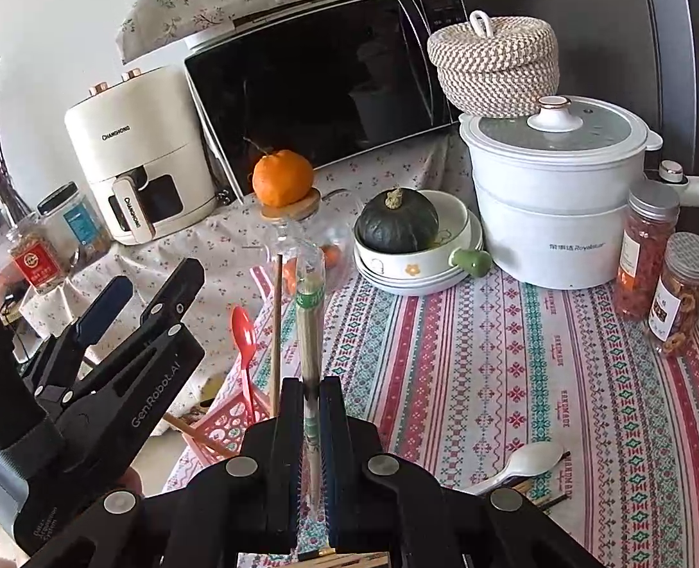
Question: Give me the depth of the white spoon at (523, 466). (Unit: mm) Digits only.
Answer: 280

Question: Verify: the spot at pixel (602, 277) has smaller depth from the camera than the spot at pixel (246, 22). (Y/N)
Answer: Y

Question: Find how much deeper the spot at pixel (454, 138) is than the spot at pixel (503, 391) in this image. (Unit: mm) Digits only.
Answer: 310

Question: Am I right that the spot at pixel (572, 388) is closer to the camera than the spot at pixel (405, 493), or not? (Y/N)
Answer: N

